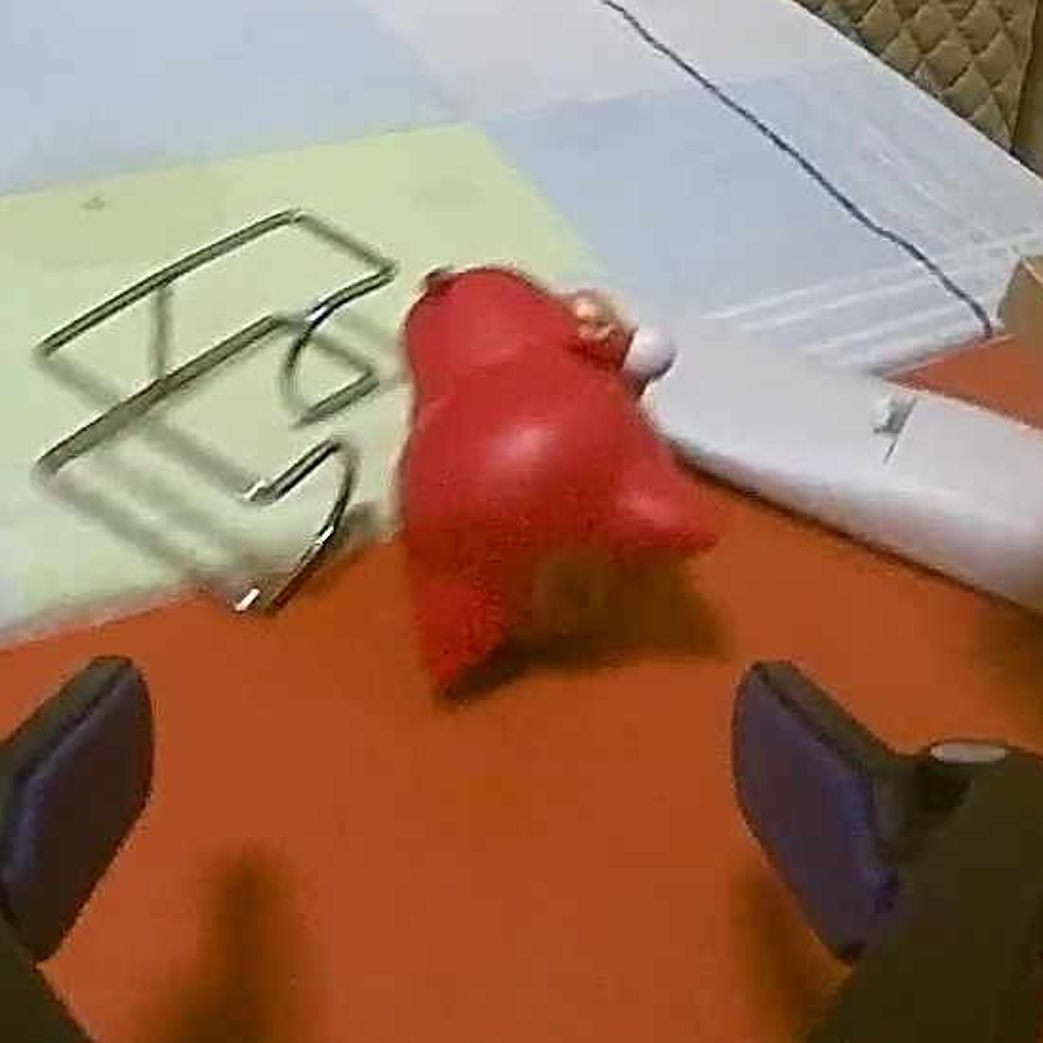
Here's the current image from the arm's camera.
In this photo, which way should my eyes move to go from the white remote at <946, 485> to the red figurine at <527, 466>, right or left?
left

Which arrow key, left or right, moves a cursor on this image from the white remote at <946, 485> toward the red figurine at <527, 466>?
left

